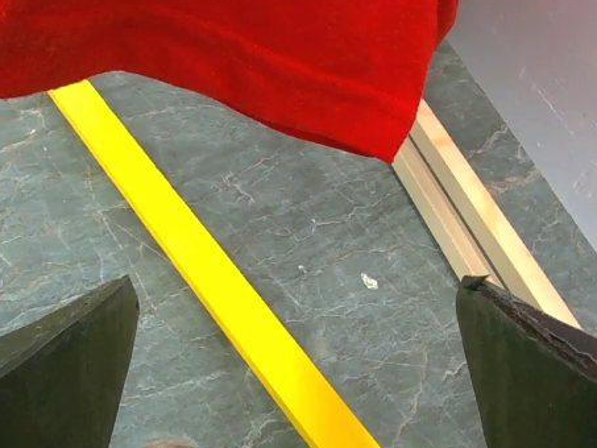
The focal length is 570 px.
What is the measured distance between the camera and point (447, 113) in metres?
0.387

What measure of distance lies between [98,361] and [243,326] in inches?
5.01

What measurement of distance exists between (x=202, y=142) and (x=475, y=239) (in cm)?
15.6

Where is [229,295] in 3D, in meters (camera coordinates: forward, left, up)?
(0.253, 0.030, -0.032)

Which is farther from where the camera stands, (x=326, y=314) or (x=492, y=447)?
(x=326, y=314)

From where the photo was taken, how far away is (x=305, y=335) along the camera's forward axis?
25.7cm

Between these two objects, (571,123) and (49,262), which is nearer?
(49,262)

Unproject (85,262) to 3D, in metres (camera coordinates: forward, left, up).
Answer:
(0.257, 0.096, -0.017)

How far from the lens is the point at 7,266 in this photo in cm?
24.8

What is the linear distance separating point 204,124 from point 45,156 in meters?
0.088

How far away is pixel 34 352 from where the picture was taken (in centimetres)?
9.4

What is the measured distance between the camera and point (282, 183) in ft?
1.029

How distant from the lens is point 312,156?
0.333 m

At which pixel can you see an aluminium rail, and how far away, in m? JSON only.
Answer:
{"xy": [469, 210], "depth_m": 0.278}

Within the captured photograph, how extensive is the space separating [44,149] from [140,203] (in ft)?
0.216

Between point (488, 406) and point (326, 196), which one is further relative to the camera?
point (326, 196)

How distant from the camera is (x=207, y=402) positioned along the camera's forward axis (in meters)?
0.228

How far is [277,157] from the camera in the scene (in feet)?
1.070
